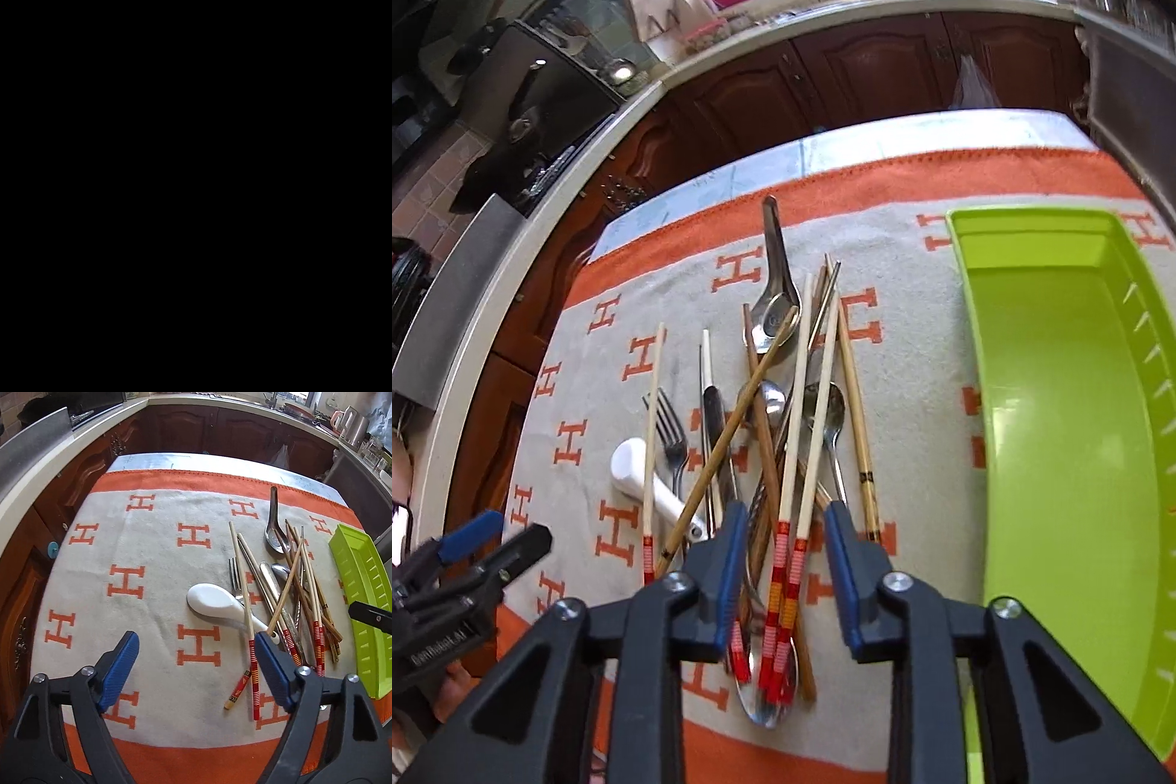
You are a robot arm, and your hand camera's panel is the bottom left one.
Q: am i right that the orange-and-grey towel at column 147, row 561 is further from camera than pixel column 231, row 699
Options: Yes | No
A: Yes
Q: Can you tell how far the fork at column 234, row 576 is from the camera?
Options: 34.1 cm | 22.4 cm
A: 22.4 cm
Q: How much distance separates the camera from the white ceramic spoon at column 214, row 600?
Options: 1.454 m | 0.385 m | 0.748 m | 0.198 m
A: 0.198 m
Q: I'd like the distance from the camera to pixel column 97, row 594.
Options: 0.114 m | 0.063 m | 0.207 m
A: 0.207 m
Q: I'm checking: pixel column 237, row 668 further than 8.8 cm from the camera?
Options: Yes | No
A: Yes
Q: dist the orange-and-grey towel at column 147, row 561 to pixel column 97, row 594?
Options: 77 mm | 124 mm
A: 77 mm
